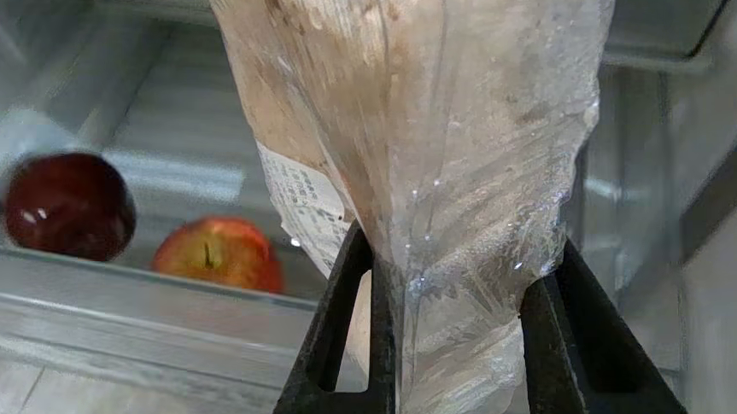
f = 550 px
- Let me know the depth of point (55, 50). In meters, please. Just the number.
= 0.46
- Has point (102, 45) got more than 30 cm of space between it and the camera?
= yes
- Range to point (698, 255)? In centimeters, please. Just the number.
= 21
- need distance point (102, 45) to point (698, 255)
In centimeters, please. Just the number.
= 45
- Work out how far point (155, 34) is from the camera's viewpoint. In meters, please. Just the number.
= 0.49
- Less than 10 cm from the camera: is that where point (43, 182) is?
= no
